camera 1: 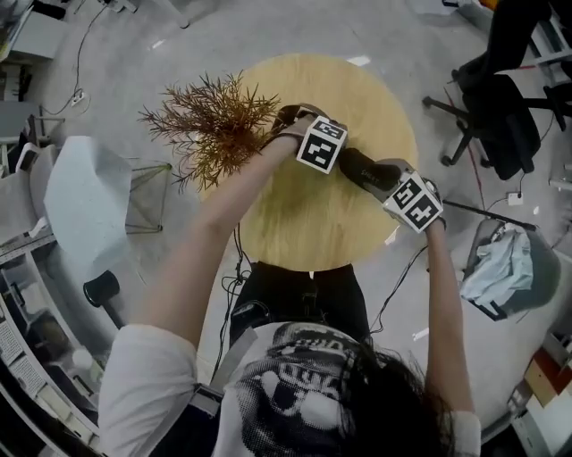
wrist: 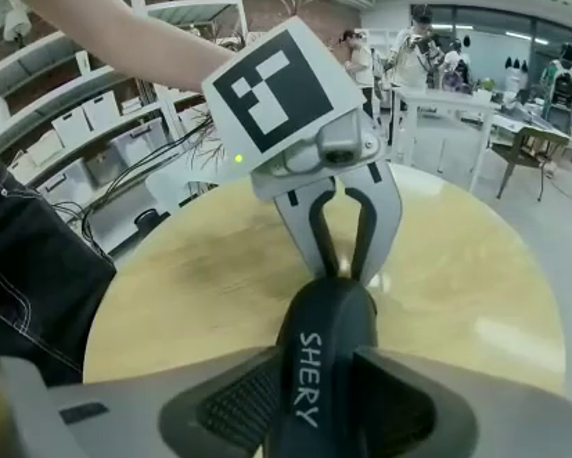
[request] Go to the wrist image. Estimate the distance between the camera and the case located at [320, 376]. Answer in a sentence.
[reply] The case located at [320, 376] has a depth from the camera of 100 millimeters.
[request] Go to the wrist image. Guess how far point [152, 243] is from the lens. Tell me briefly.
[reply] Along the camera's viewing axis, point [152, 243] is 349 millimeters out.
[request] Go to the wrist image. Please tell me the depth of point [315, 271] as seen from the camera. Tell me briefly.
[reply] Looking through the camera, point [315, 271] is about 175 millimeters away.
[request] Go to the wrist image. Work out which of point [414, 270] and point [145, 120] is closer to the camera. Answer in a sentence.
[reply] Looking at point [414, 270] and point [145, 120], the camera sits closer to point [414, 270].
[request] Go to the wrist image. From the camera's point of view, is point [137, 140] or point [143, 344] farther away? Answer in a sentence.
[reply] Between point [143, 344] and point [137, 140], the one lying at greater depth is point [137, 140].
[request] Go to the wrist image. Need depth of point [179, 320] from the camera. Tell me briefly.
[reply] The distance between the lens and point [179, 320] is 209 millimeters.
